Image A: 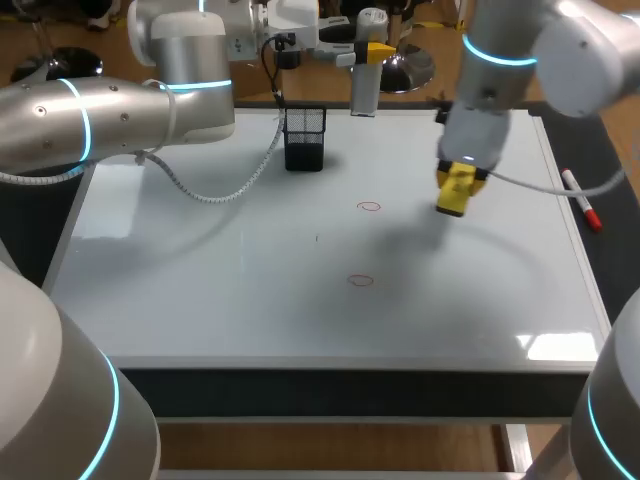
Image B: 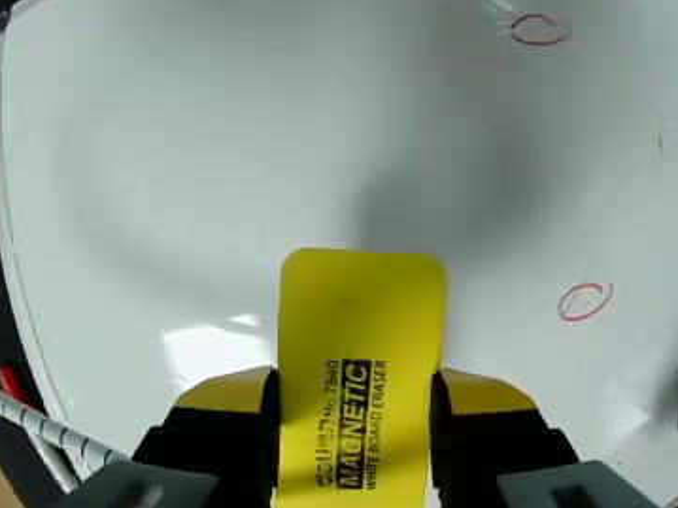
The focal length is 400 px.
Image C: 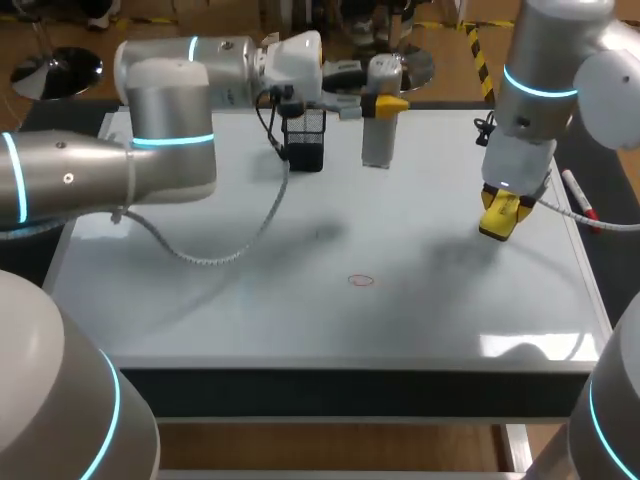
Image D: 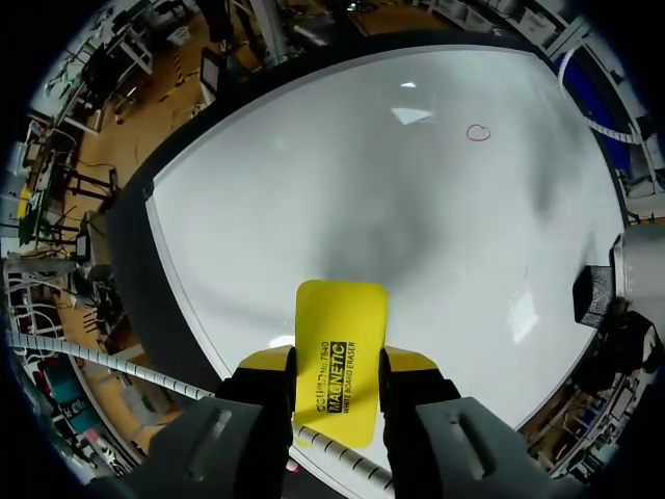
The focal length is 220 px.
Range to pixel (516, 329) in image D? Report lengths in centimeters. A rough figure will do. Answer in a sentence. I'd say 18 cm.
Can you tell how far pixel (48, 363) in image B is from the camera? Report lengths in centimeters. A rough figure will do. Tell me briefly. Estimated at 21 cm.
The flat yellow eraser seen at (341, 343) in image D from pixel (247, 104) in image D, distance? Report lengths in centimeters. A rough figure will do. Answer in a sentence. It comes to 25 cm.
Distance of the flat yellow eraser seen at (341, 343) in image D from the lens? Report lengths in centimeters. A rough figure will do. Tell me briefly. Depth: 9 cm.
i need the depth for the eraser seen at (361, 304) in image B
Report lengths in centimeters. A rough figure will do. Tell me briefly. 10 cm from the camera.
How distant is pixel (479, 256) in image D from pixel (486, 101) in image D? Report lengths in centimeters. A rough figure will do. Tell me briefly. Just about 21 cm.
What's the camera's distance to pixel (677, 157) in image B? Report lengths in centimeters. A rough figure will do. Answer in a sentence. The camera is 20 cm from pixel (677, 157) in image B.
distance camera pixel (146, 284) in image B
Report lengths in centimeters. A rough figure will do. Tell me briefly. About 20 cm from the camera.
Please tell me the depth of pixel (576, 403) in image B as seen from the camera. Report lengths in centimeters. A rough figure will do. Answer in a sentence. I'd say 21 cm.
